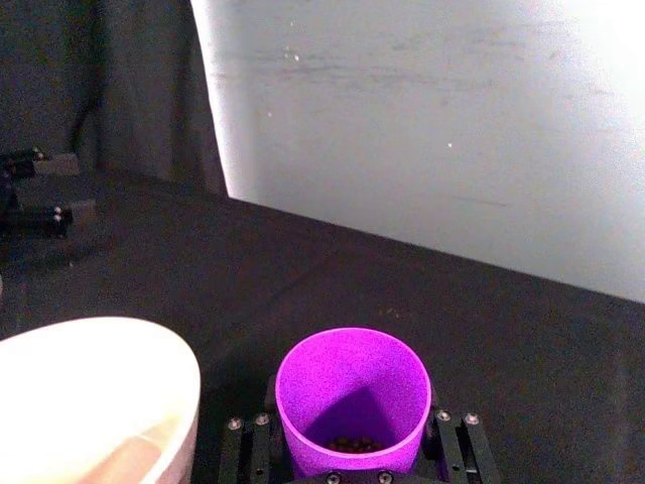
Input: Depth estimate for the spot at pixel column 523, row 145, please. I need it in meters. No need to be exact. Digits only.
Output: 0.60
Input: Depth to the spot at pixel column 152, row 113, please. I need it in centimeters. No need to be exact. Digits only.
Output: 83
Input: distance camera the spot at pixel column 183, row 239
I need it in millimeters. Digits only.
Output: 475
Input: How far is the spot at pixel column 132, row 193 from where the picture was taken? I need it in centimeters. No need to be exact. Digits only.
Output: 63
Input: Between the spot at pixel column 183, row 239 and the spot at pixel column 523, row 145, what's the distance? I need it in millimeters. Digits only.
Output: 509
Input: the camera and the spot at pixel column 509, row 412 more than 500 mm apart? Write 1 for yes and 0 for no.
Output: 0
